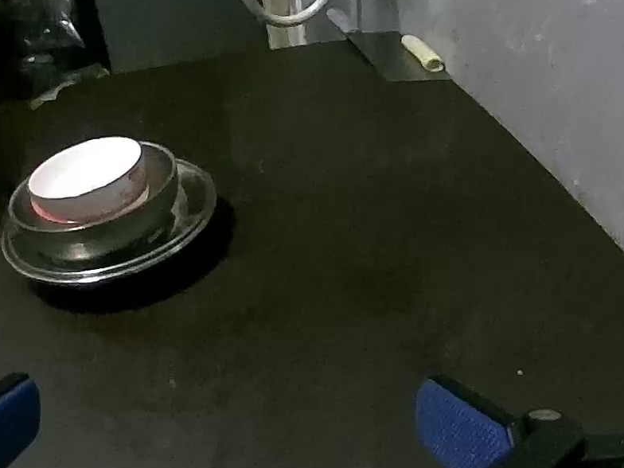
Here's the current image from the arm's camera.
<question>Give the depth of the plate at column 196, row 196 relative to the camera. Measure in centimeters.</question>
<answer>43.7</answer>
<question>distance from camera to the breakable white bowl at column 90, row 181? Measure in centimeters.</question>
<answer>39.6</answer>
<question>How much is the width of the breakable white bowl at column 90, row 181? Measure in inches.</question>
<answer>3.3</answer>
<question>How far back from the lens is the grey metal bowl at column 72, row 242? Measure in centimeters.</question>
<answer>39.1</answer>
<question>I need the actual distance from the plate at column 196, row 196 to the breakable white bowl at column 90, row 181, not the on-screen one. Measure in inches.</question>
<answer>3.2</answer>
